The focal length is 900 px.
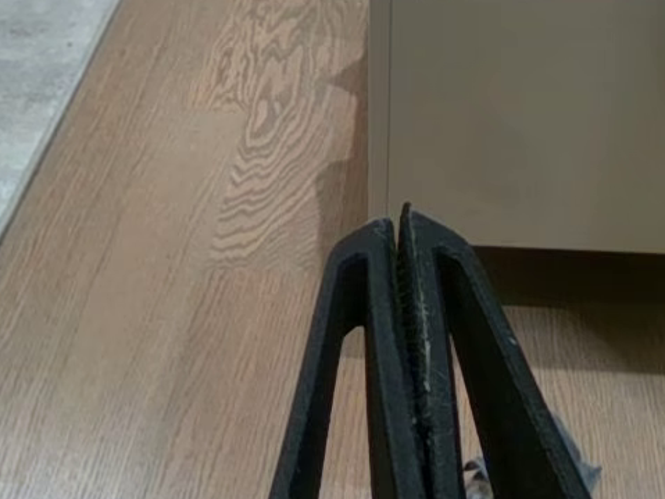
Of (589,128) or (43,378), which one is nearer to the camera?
(589,128)

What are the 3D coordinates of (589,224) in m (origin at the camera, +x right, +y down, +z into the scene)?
(0.258, -0.026, 0.919)

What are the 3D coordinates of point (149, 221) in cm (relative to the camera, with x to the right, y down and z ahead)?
(-23.7, -3.6, 114.3)

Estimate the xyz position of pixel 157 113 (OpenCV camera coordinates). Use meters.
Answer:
(-0.258, -0.198, 1.308)

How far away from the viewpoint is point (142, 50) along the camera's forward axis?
1.423m

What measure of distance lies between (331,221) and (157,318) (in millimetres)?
257

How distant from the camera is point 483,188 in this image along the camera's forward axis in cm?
89.4

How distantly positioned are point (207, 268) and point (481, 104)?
16.40 inches

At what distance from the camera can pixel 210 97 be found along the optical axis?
1329 mm

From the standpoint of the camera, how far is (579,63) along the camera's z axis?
0.789m

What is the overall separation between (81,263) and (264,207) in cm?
23.9

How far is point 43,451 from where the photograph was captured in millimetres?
904

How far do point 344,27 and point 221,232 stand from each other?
1.650 ft

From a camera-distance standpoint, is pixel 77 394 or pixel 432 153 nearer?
pixel 432 153

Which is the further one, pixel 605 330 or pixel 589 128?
pixel 605 330

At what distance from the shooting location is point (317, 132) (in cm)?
127.0

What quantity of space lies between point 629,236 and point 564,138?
0.500ft

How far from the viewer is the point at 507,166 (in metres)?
0.872

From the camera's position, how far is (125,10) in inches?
59.32

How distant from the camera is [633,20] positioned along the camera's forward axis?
0.757 m

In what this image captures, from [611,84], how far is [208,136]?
0.626m
